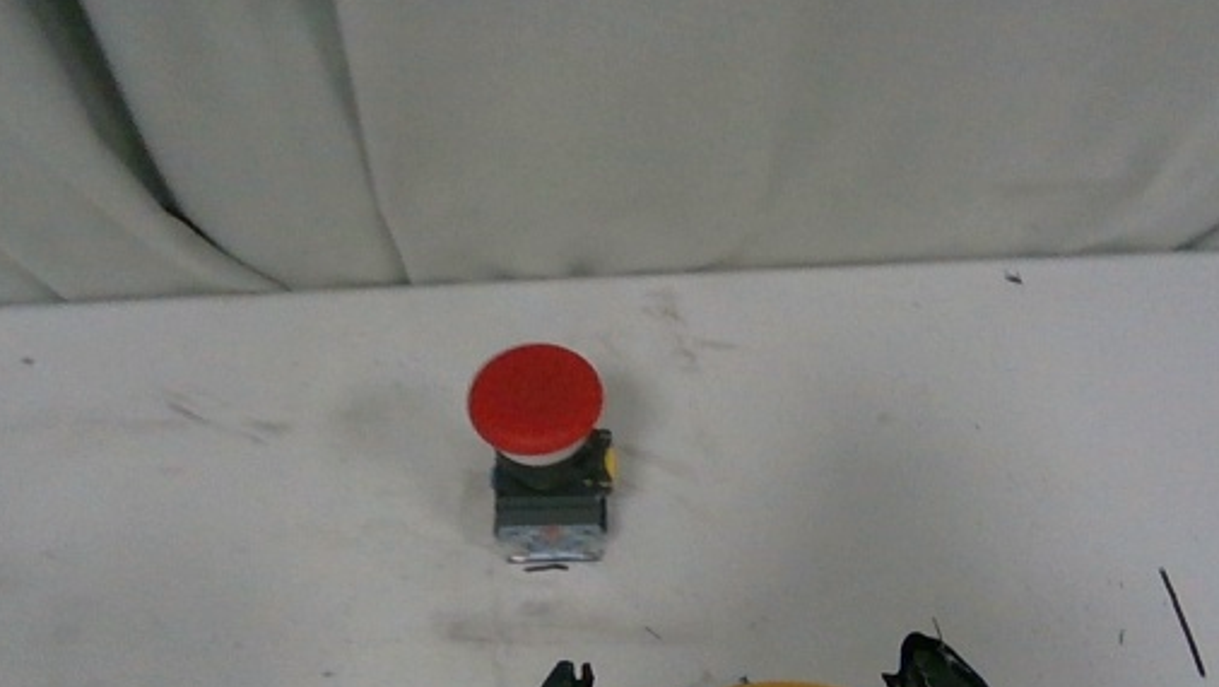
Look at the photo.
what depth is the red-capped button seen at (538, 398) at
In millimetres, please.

Approx. 271 millimetres.

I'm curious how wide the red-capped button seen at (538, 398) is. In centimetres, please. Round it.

Approx. 4 centimetres.

